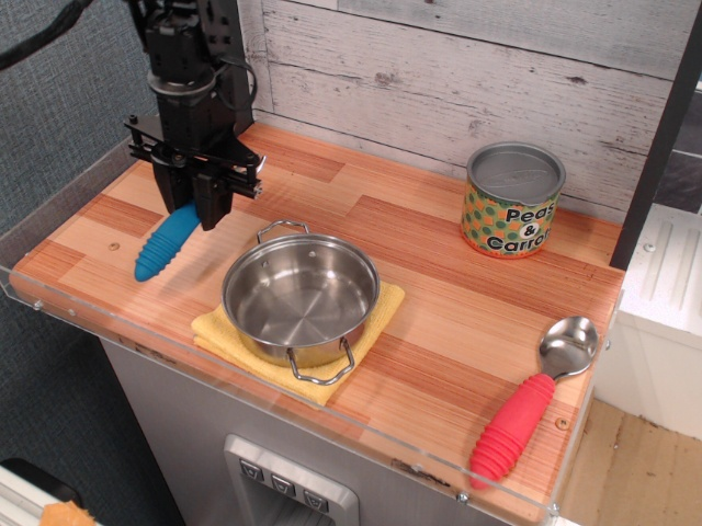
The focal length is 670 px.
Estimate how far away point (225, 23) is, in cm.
40.1
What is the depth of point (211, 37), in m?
0.382
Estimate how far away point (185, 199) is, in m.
0.483
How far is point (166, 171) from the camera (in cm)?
44.7
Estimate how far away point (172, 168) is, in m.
0.453
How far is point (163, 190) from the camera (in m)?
0.460
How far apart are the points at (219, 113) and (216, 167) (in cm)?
3.5
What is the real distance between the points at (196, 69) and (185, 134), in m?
0.046
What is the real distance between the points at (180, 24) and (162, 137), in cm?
8.1
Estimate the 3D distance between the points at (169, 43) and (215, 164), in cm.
8.5
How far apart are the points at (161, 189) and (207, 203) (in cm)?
3.8
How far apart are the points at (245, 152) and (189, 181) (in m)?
0.068
